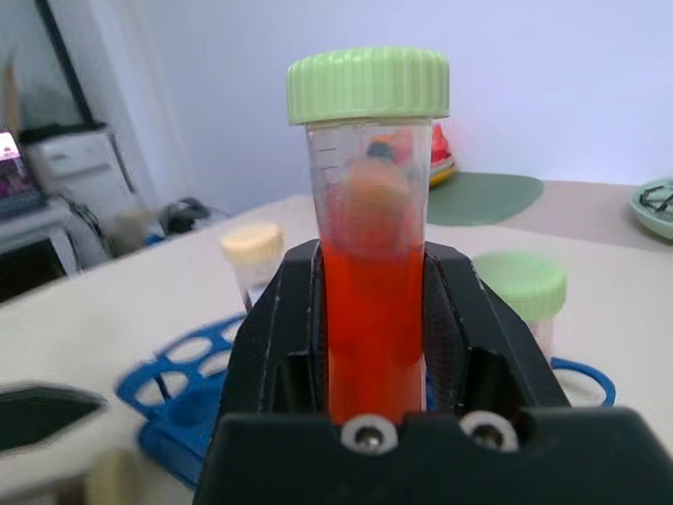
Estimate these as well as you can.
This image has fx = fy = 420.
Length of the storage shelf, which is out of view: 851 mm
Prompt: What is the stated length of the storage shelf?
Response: 851 mm

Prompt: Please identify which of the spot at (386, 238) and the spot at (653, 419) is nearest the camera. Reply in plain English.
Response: The spot at (386, 238) is the nearer one.

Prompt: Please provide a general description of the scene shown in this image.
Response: A dark gripper is positioned over a pale tabletop and holds a clear tube of red liquid with a light green cap. A blue rack and other capped containers stand on the table behind it. The background includes a plain, light-coloured wall and part of a screen.

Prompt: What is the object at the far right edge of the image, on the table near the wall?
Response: A pale green bowl or dish

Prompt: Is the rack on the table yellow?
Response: No, the rack on the table is blue.

